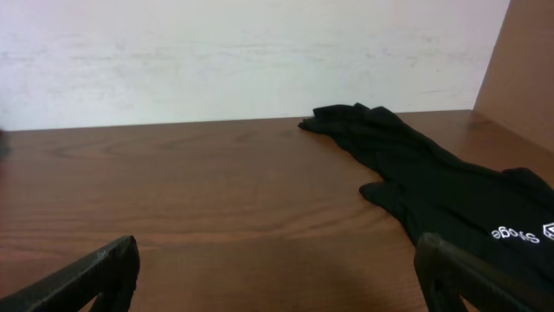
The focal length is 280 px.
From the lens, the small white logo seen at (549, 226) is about 327 mm away.
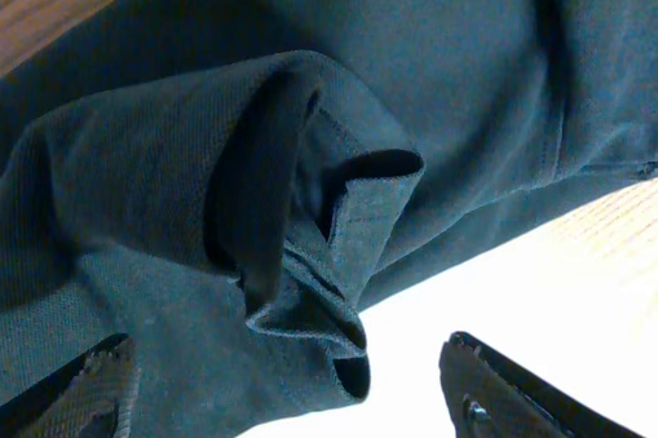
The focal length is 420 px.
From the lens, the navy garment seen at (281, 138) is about 90 mm away.
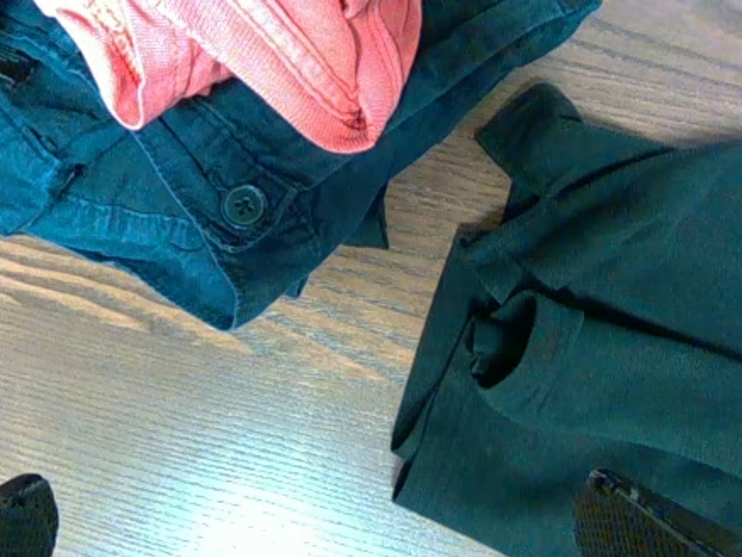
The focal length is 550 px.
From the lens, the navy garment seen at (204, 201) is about 201 mm away.
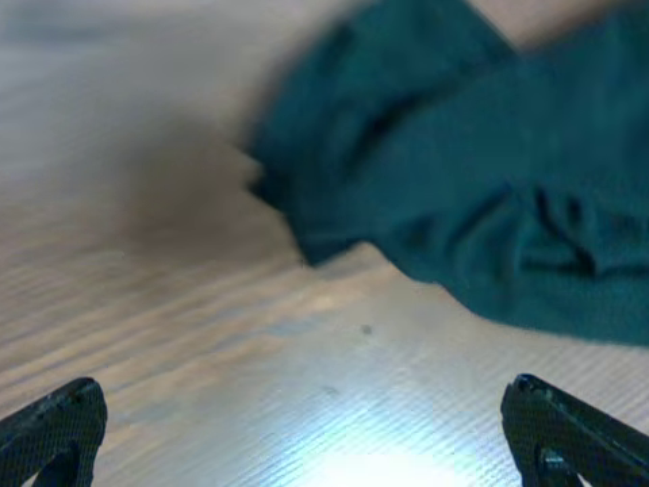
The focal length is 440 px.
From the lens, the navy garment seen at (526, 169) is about 257 mm away.
